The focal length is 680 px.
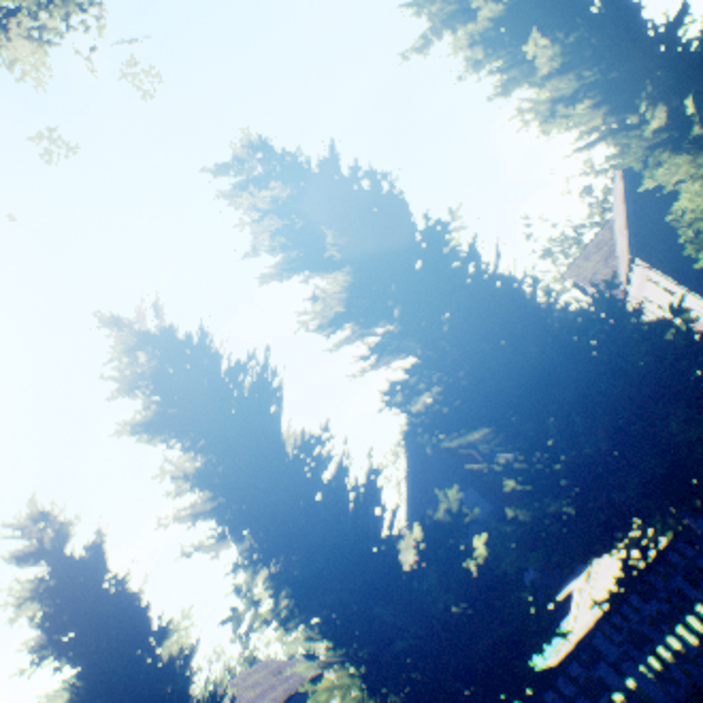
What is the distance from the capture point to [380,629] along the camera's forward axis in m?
13.4

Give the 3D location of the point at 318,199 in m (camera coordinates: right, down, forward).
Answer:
(-0.73, -3.21, 13.91)

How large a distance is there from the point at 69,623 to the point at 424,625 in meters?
7.66

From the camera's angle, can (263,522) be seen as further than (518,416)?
Yes

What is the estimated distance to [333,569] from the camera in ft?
42.3

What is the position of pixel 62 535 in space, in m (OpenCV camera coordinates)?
(-6.64, 4.11, 15.54)

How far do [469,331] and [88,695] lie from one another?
1028cm

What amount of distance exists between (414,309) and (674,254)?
27.1m

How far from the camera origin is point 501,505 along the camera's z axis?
40599 mm

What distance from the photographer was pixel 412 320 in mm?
13202

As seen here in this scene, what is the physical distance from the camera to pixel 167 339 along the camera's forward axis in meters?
14.8

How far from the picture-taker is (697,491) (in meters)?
11.7

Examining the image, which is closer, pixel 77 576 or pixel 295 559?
pixel 295 559

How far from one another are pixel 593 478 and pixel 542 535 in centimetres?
143

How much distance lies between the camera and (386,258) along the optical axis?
14.4m

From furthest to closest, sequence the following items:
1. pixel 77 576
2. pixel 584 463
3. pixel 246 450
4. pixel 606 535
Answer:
pixel 77 576 > pixel 246 450 > pixel 606 535 > pixel 584 463

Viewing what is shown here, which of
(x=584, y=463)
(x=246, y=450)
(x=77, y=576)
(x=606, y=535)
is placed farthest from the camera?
(x=77, y=576)

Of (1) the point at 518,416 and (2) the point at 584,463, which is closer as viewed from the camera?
(2) the point at 584,463

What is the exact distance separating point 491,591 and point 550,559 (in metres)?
1.53

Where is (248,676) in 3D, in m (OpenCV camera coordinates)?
(-9.03, 25.50, 59.83)

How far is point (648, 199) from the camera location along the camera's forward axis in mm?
36528

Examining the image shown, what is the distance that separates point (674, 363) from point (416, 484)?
3122 centimetres

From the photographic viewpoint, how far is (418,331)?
13.5 metres
